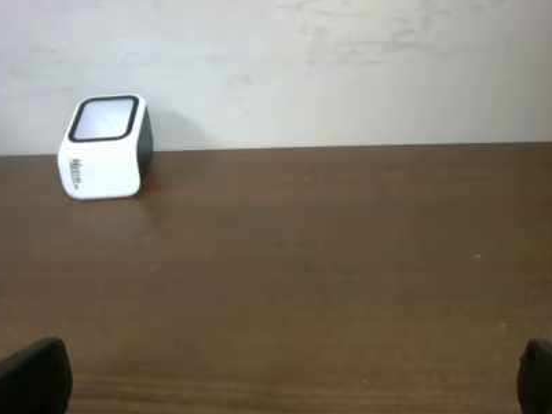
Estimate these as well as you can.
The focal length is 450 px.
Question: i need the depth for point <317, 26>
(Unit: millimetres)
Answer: About 549 millimetres from the camera.

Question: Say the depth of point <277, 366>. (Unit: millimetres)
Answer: It's about 304 millimetres away.

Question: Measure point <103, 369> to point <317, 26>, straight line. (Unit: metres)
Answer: Approximately 0.445 metres.

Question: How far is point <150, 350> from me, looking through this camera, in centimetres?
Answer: Estimated at 32.5 centimetres.

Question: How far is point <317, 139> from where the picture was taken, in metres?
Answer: Depth: 0.623 metres.

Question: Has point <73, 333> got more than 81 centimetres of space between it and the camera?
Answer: no

